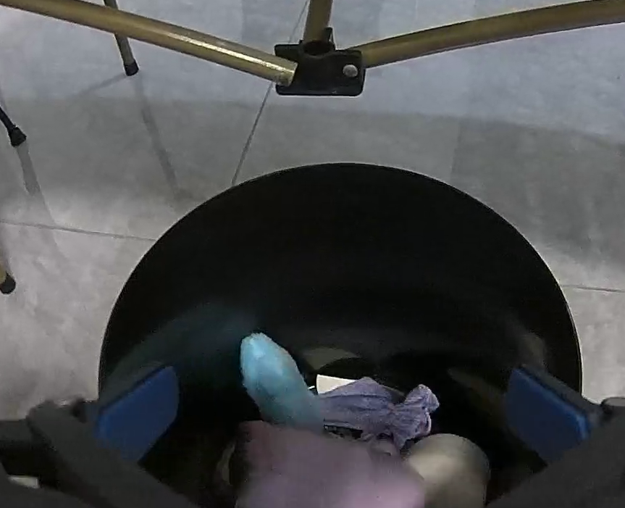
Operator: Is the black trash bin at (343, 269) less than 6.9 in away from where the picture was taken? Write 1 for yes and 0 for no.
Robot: 0
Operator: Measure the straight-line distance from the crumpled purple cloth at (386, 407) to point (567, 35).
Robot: 30.9 in.
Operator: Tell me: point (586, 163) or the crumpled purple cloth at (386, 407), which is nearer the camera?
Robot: The crumpled purple cloth at (386, 407).
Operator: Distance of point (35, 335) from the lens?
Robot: 21.9 in.
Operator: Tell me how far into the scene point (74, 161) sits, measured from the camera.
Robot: 28.2 in.
